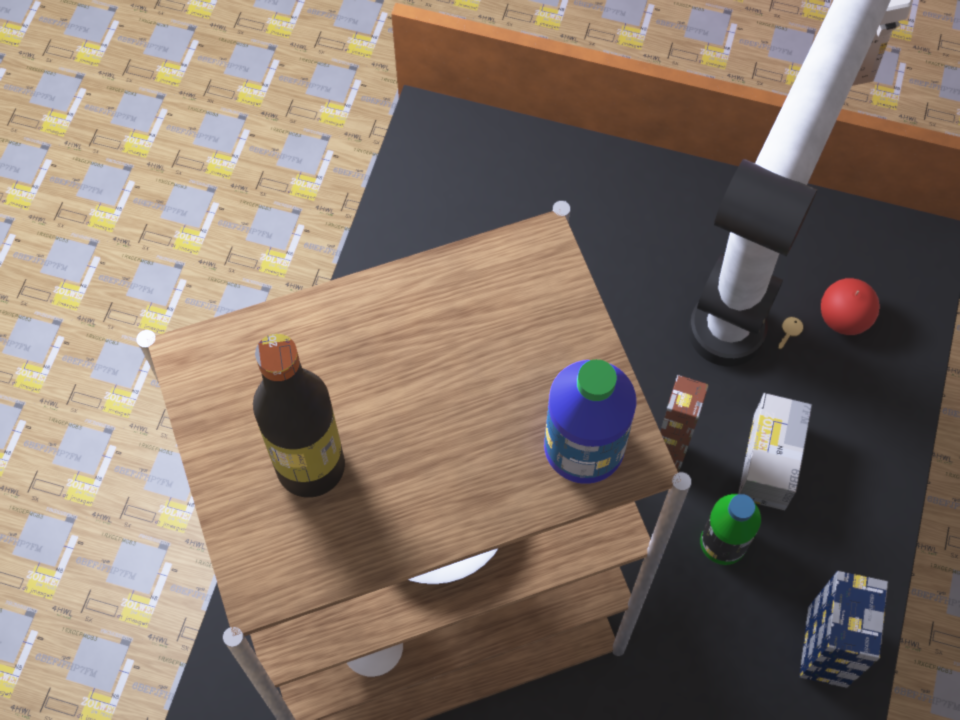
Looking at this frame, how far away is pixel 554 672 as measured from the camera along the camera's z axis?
1.798m

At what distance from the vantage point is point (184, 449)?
4.116ft

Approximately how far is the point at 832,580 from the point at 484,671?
436 mm

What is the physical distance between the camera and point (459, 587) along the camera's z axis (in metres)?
1.414

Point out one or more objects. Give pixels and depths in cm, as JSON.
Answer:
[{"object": "box", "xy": [844, 629], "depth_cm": 165.7}]

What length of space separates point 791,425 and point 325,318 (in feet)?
2.556

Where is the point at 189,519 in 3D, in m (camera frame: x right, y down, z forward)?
(-0.525, 0.288, 2.619)

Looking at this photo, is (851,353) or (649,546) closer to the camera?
(649,546)

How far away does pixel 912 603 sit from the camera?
2.556 meters

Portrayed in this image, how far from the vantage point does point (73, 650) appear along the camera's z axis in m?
2.521

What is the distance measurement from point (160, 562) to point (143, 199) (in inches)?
29.78

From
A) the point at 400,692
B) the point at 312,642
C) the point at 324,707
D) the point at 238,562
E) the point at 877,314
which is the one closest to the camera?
the point at 238,562

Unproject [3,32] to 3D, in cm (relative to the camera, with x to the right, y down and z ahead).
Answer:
(-100.8, -69.3, 306.5)

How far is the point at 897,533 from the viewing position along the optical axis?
187.4 cm

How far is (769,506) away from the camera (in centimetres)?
188.7

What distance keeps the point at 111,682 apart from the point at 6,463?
1.527 ft

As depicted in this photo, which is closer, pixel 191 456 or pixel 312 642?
pixel 191 456

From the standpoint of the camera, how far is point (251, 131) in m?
2.963
